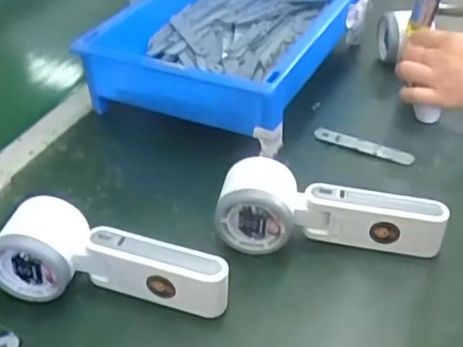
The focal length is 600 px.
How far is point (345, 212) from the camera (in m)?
0.44
